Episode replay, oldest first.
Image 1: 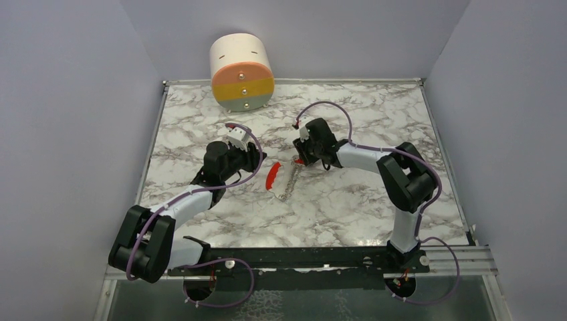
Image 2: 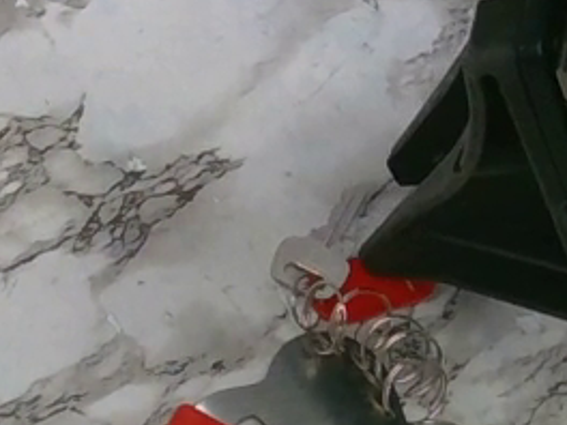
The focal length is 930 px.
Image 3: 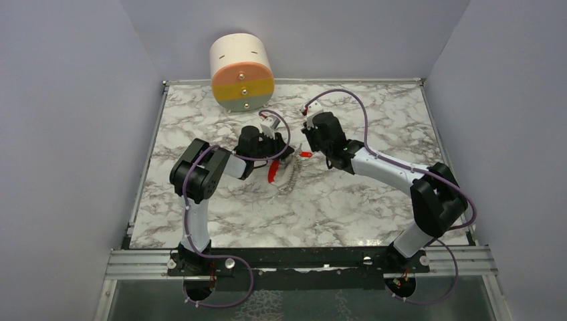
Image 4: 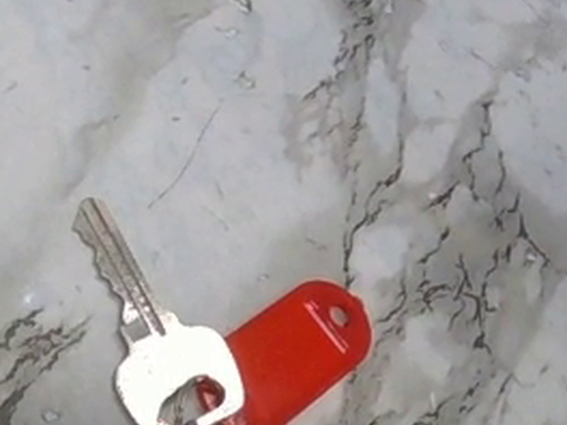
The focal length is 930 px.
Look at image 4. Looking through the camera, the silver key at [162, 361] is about 7.3 inches away.
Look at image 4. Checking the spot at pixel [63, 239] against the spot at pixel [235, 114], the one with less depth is the spot at pixel [63, 239].
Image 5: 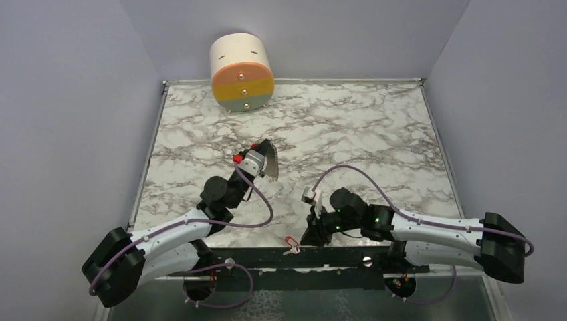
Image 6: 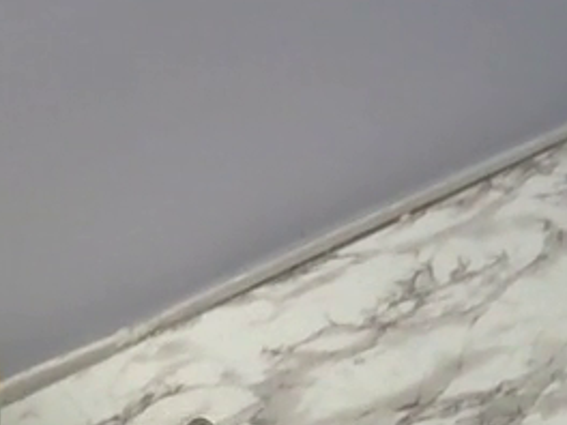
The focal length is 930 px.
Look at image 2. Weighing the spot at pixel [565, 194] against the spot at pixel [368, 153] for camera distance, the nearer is the spot at pixel [565, 194].
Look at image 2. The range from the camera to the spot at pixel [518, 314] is 13.1 inches.
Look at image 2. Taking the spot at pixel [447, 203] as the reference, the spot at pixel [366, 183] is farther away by 3.0 inches.
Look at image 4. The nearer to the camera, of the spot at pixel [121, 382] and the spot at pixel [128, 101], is the spot at pixel [121, 382].
